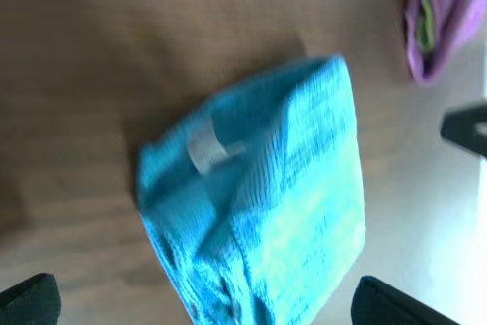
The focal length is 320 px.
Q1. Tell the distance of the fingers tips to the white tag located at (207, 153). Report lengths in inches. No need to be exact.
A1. about 3 in

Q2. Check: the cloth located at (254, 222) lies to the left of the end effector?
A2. nope

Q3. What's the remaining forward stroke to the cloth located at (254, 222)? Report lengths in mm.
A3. about 41 mm

